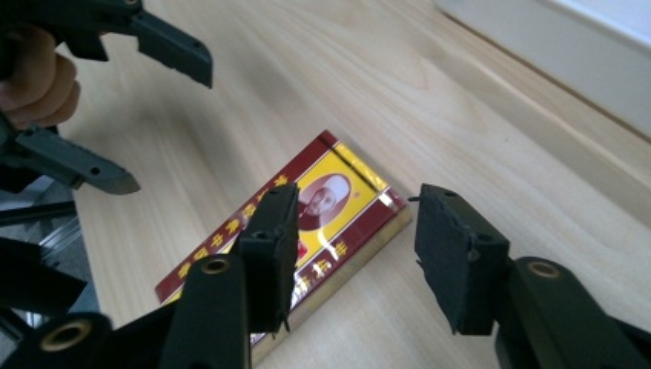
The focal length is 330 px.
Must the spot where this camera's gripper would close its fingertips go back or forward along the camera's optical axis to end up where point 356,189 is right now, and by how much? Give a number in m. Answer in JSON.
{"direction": "forward", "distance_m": 0.039}

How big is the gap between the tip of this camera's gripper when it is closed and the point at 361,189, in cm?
4.0

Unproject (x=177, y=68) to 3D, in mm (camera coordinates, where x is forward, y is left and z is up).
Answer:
(174, 78, 61)

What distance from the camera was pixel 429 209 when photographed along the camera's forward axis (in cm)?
9.3

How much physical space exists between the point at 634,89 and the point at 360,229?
118 mm

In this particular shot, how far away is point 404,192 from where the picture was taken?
168 mm

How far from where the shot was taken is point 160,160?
241 millimetres

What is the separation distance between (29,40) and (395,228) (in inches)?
7.95

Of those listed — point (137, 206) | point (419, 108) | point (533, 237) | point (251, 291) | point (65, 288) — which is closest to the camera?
point (251, 291)

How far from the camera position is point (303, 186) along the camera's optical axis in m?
0.162

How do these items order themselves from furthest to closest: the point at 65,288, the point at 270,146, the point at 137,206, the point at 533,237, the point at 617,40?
the point at 65,288 > the point at 137,206 > the point at 270,146 > the point at 533,237 > the point at 617,40

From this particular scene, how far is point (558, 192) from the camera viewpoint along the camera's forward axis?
0.473 ft

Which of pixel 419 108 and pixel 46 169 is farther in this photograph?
pixel 419 108

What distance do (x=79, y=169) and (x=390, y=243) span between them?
0.445ft

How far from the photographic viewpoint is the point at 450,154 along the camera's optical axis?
168 millimetres

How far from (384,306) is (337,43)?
0.555 ft

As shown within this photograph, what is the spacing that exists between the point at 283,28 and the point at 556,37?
180 mm

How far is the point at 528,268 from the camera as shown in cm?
6.6

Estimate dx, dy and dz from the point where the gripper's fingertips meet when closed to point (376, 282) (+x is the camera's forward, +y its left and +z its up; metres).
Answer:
(0.044, -0.015, -0.039)

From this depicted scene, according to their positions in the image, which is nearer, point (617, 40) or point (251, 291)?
point (251, 291)

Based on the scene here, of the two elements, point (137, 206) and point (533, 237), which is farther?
point (137, 206)

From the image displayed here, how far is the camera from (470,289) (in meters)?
0.072

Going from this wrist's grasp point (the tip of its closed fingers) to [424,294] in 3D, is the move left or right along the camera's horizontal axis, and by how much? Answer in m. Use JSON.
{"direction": "right", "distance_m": 0.035}

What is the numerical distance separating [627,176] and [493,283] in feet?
0.374

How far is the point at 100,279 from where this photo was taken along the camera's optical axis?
216 mm

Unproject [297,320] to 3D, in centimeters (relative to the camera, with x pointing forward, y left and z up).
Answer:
(15.2, 1.3, -6.2)

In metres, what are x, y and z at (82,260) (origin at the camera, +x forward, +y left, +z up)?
(1.122, 0.824, -0.258)
